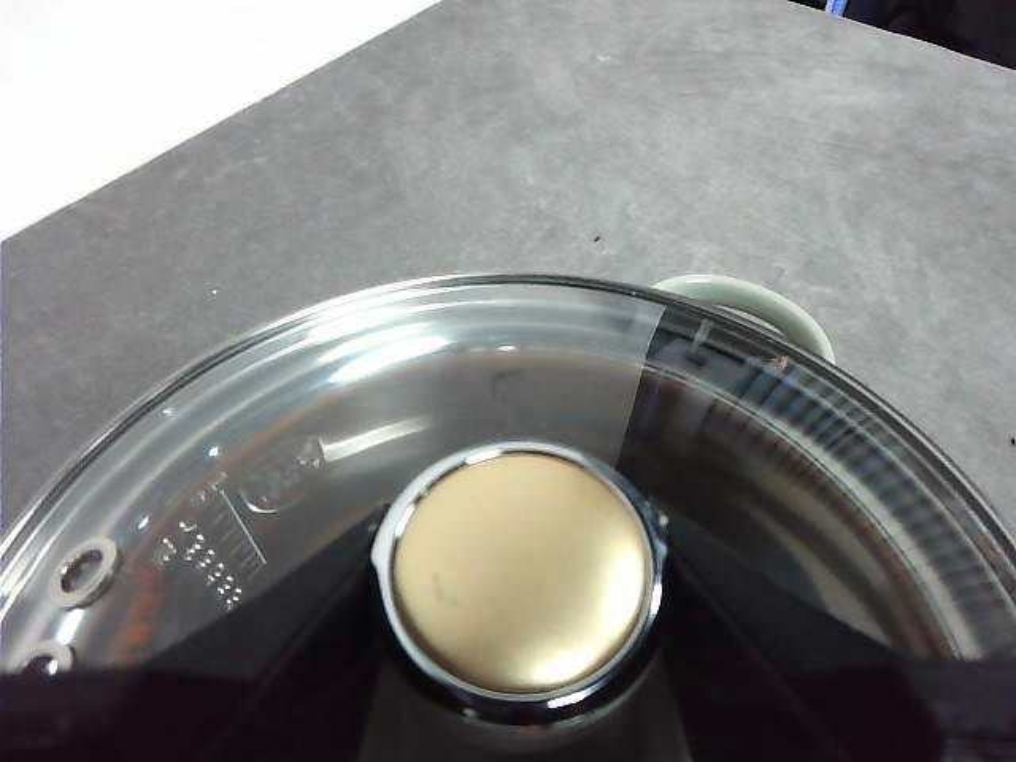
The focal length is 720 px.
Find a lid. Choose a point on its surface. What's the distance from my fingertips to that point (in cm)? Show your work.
Where the fingertips would meet: pixel (519, 527), depth: about 13.3 cm
Lid: pixel (256, 475), depth: about 17.3 cm
Forward = object depth - fingertip depth = 17.3 - 13.3 = 4.0 cm
Right of the fingertips: about -6.3 cm
Down from the fingertips: about -0.5 cm
Distance = sqrt(forward^2 + right^2 + down^2) = sqrt(4.0^2 + (-6.3)^2 + (-0.5)^2) = 7.5 cm
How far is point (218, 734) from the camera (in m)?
0.07
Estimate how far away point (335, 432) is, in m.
0.18
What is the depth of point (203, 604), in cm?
15.8
